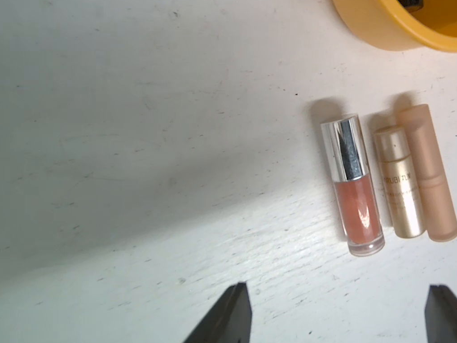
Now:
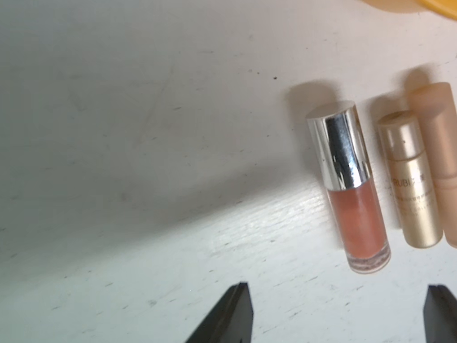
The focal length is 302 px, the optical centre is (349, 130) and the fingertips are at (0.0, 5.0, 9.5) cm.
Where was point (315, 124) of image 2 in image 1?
[327, 127]
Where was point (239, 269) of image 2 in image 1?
[257, 253]
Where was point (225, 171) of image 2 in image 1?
[253, 165]
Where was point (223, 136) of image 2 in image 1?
[254, 137]
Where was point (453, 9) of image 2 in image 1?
[433, 42]
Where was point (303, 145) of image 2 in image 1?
[315, 148]
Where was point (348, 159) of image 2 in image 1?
[351, 156]
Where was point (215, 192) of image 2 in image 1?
[244, 183]
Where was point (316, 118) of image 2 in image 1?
[327, 123]
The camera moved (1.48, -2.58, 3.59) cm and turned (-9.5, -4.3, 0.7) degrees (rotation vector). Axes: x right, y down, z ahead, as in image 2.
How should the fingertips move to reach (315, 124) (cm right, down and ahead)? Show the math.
Match in image 1: (327, 127)
Lens distortion: small
Without the rotation = (327, 127) rotated by (9.5, 4.3, -0.7) degrees = (349, 77)
Shift in y = 77 - 124 = -47 px
Pixels from centre = 77 - 130 = -53 px
Depth = (focal length · move down - pixels from centre · move ahead) / shift = (302 · (-2.58) - (-53) · 3.59) / (-47) = (-779.16 - (-190.27)) / (-47) = -588.89 / (-47) = 12.5 cm
Right of the camera = (x - centre x) · depth / focal length = (315 - 349) · 12.5 / 302 = -1.4 cm
Down from the camera = (y - centre y) · depth / focal length = (124 - 130) · 12.5 / 302 = -0.2 cm
From the fingertips = (right, down, depth) - fingertips = (-1.4, -0.2, 12.5) - (0.0, 5.0, 9.5) = (-1.4, -5.2, 3.0) cm
Would the fingertips close on that exact spot? no
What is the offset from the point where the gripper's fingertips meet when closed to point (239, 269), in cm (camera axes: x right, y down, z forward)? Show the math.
Match in image 1: (257, 253)
Lens distortion: small
Without the rotation = (257, 253) rotated by (9.5, 4.3, -0.7) degrees = (286, 197)
Shift in y = 197 - 269 = -72 px
Pixels from centre = 197 - 130 = 67 px
Depth = (focal length · move down - pixels from centre · move ahead) / shift = (302 · (-2.58) - 67 · 3.59) / (-72) = (-779.16 - 240.53) / (-72) = -1019.69 / (-72) = 14.2 cm
Right of the camera ≈ -5.2 cm
Down from the camera ≈ 6.1 cm
From the fingertips = (right, down, depth) - fingertips = (-5.2, 6.1, 14.2) - (0.0, 5.0, 9.5) = (-5.2, 1.1, 4.7) cm
Would the fingertips close on that exact spot? no
